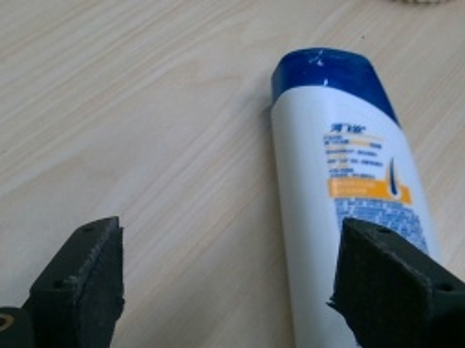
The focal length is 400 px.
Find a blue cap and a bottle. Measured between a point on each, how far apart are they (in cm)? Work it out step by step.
Blue cap: at (332, 68), depth ≈ 16.3 cm
Bottle: at (348, 176), depth ≈ 14.4 cm
Gap across the image ≈ 4.7 cm
Depth gap = 16.3 − 14.4 = 1.9 cm
Straight-line distance = √(gap across the image² + depth gap²) = √(4.7² + 1.9²) = 5.1 cm
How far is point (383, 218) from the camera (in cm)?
13.9
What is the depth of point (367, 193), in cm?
14.2
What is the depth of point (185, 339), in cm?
15.3
